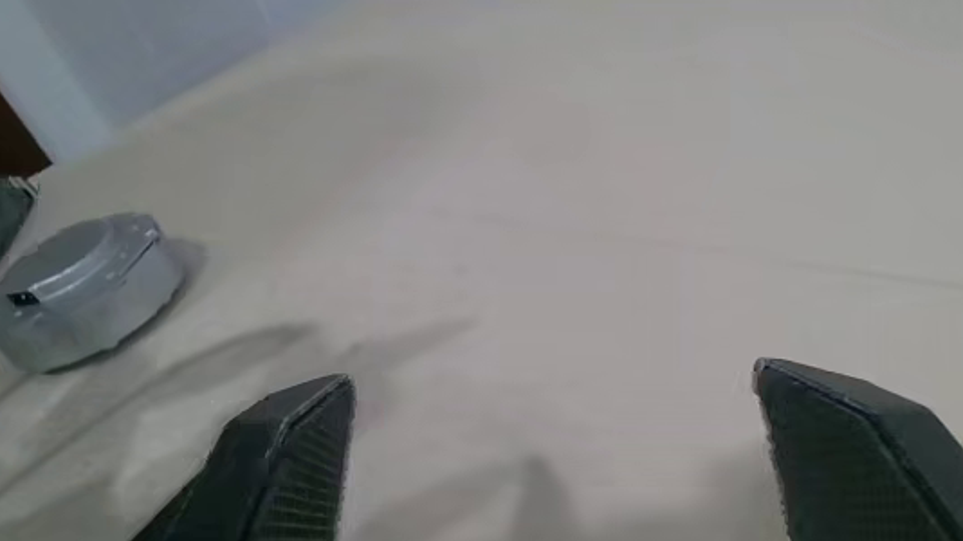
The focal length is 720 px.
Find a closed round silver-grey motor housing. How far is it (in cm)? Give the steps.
Pixel: (82, 287)
Edges: (4, 354), (160, 229)
Size in pixels = sqrt((160 - 4)**2 + (354 - 229)**2) = 200 px
Actual size ~ 8.4 cm
Depth = focal length * actual size / size in pixels = 720 * 8.4 / 200 = 30.2 cm
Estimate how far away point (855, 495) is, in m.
0.08
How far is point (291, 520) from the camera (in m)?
0.08
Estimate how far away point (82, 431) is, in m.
0.28
